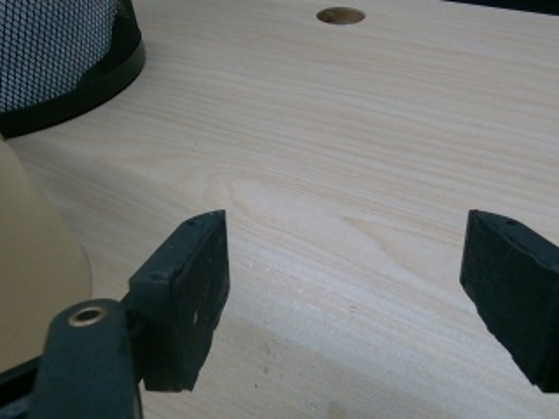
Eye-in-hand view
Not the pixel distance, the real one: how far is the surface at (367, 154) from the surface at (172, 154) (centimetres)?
12.0
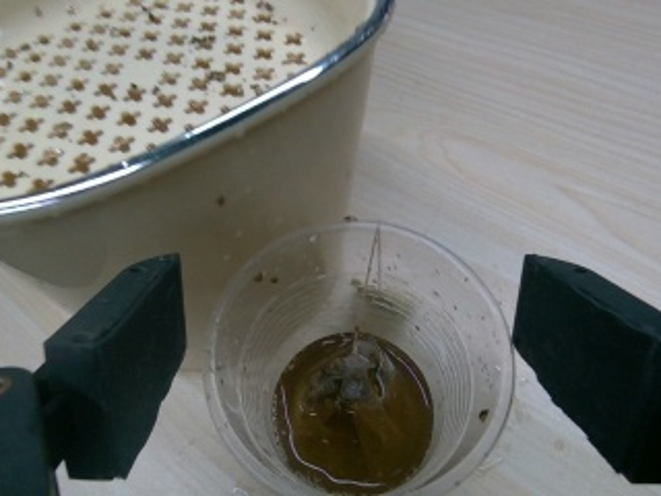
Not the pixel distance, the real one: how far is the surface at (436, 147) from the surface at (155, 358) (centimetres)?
22.7
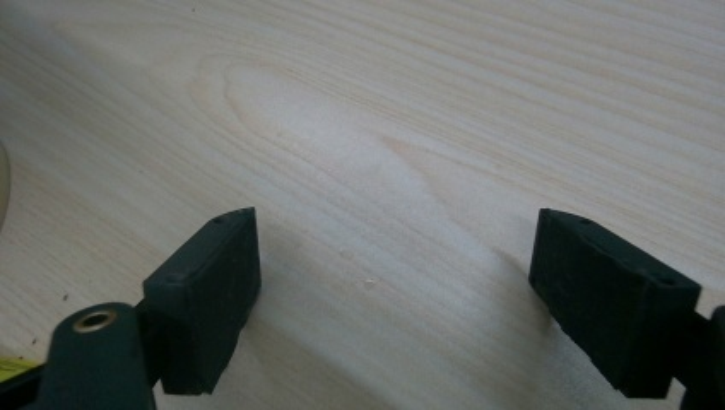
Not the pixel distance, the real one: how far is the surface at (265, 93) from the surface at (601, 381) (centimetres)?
13.8
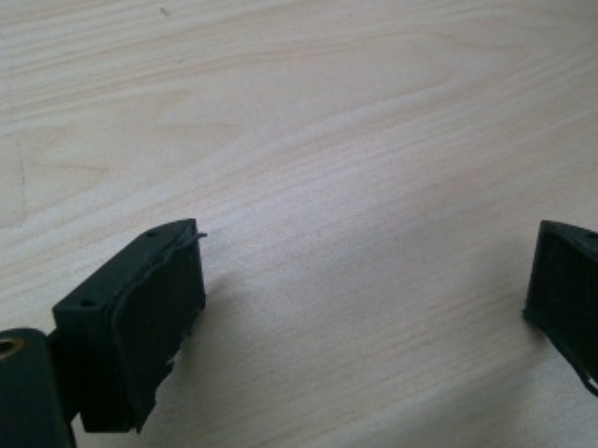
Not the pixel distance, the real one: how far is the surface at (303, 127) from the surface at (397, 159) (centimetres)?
3.2
